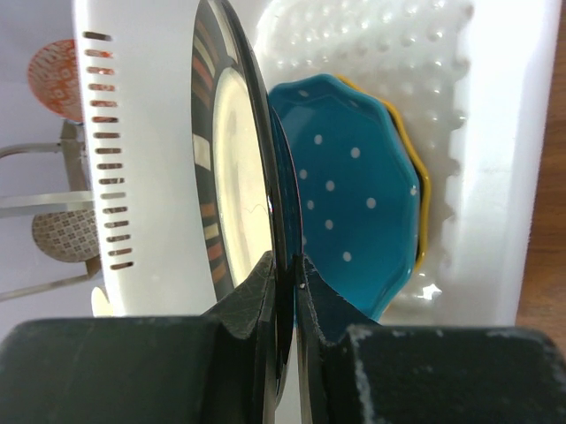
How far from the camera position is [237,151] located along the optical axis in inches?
8.50

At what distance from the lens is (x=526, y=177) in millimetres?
193

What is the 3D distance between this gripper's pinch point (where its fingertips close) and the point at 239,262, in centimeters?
10.6

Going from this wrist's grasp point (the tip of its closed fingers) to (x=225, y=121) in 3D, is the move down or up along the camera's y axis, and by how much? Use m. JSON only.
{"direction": "up", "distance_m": 0.078}

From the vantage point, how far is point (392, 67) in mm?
243

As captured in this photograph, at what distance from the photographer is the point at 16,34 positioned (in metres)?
0.53

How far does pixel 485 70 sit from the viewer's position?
0.20 meters

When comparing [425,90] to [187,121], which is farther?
[187,121]

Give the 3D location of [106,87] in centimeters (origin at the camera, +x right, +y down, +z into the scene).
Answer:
(-13.8, -9.8, 25.8)

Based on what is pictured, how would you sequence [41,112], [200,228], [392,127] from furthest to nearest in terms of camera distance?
[41,112] > [200,228] > [392,127]

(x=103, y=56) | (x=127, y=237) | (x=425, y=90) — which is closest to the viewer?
(x=425, y=90)

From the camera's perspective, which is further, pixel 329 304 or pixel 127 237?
pixel 127 237

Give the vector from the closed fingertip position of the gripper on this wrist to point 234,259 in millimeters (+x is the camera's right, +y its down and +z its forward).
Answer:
(-39, 12, 104)

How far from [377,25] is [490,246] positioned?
17.1cm

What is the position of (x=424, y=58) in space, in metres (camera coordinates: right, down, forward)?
(0.089, -0.105, 0.228)

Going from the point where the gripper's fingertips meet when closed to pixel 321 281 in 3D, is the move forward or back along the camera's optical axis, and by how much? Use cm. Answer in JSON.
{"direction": "back", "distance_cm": 4.1}

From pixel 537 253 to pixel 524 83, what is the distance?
9.6 centimetres

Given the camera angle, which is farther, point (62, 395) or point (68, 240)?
point (68, 240)

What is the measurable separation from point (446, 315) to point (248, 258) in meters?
0.14

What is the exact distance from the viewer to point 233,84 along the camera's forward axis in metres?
0.19

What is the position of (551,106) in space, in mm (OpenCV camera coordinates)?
(142, -61, 187)

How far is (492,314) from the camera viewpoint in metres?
0.22

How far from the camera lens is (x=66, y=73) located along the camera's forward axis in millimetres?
446

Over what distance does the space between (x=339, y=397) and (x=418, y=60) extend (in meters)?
0.24

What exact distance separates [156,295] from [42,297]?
1.866ft

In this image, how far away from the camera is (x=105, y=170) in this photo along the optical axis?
0.885ft

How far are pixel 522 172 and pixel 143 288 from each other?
0.946ft
